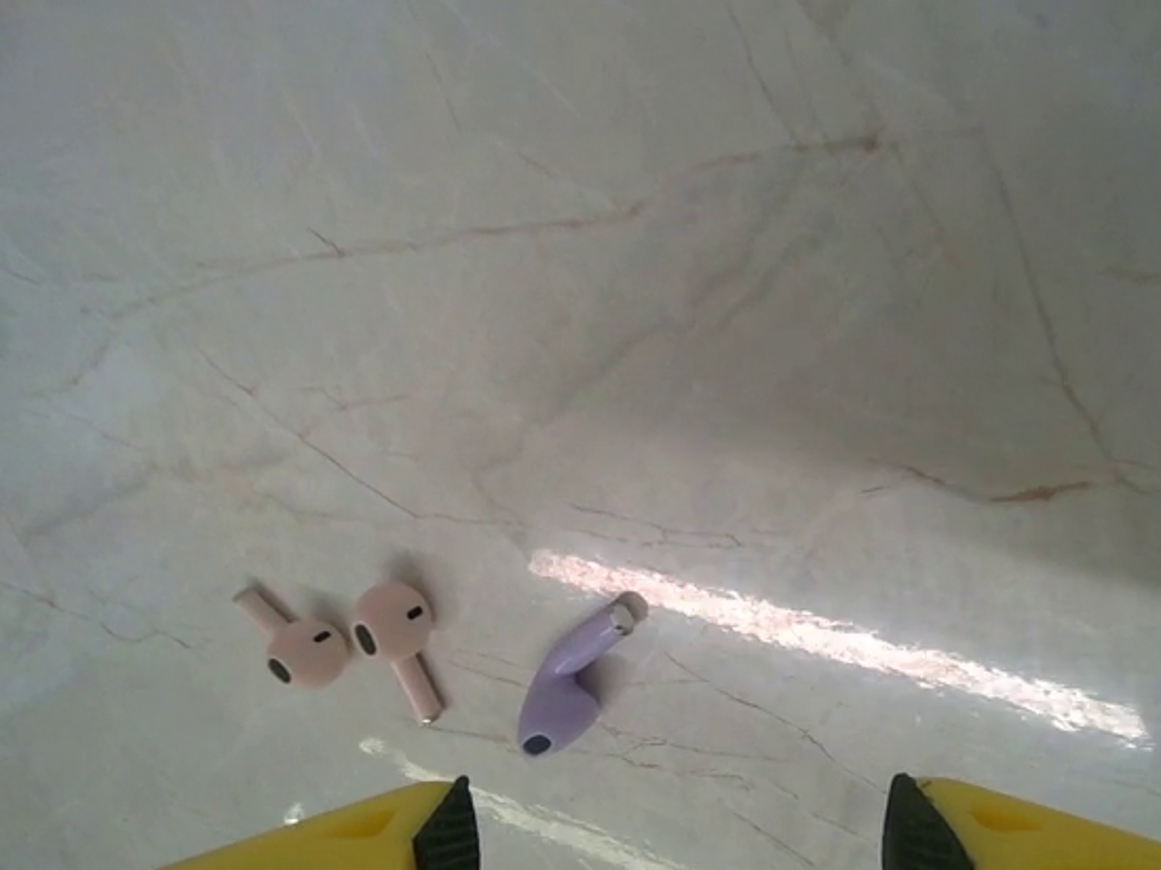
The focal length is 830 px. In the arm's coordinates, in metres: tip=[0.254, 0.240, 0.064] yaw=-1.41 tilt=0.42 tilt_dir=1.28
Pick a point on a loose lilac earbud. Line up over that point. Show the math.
Loose lilac earbud: pixel (566, 685)
Spot straight below the gripper: (792, 637)
Error right in the image ~ -0.041 m
Error up in the image ~ -0.015 m
Image right, in the arm's axes = (cos(yaw), sin(yaw)) = (cos(-1.41), sin(-1.41)) = (0.160, -0.987)
Image up, in the arm's axes = (-sin(yaw), cos(yaw)) = (0.987, 0.160)
Move = error right * image right + error up * image up = -0.041 * (0.160, -0.987) + (-0.015) * (0.987, 0.160) = (-0.021, 0.038) m
Goal = tip + move = (0.254, 0.240) + (-0.021, 0.038) = (0.233, 0.278) m
Length of the move = sqrt((-0.021)**2 + 0.038**2) = 0.043 m
Lined up to begin with (within 0.02 m)? 0.043 >= 0.02, so no
